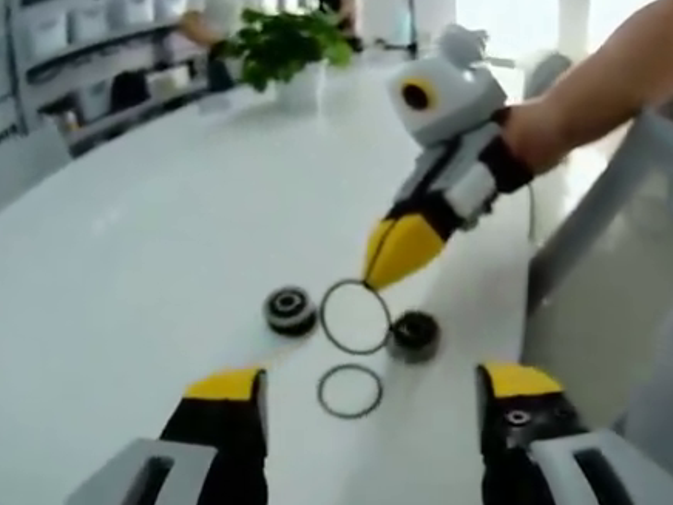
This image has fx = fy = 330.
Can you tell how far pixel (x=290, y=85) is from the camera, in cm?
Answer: Around 79.9 centimetres
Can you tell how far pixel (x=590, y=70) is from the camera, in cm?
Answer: Around 17.8 centimetres
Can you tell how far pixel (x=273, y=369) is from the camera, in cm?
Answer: Around 23.3 centimetres
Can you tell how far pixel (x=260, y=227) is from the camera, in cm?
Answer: Around 38.5 centimetres
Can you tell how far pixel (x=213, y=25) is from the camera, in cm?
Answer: Around 118.7 centimetres
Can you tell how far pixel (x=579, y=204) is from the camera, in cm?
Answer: Around 24.8 centimetres
